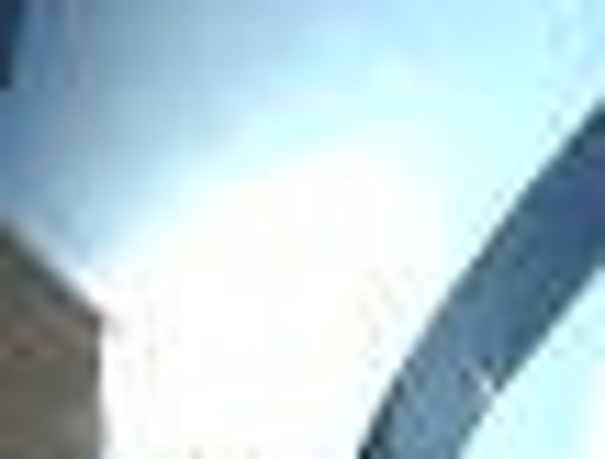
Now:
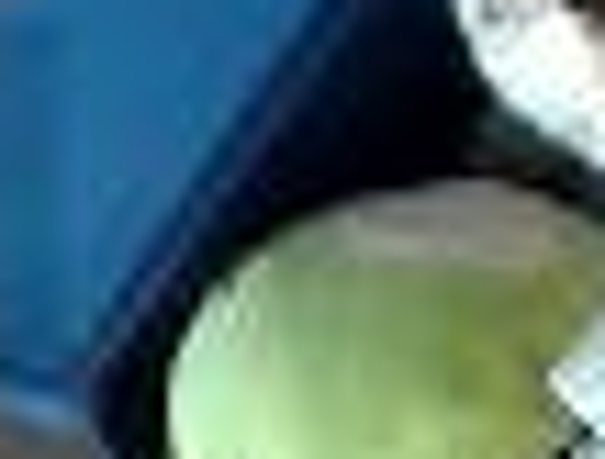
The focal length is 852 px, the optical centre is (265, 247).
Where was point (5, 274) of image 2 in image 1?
out of view
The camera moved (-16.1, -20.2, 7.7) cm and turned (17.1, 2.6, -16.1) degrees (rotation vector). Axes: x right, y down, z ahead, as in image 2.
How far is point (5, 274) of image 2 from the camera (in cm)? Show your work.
Match in image 1: out of view, so can't triangulate
Estimated depth ≈ 91.9 cm
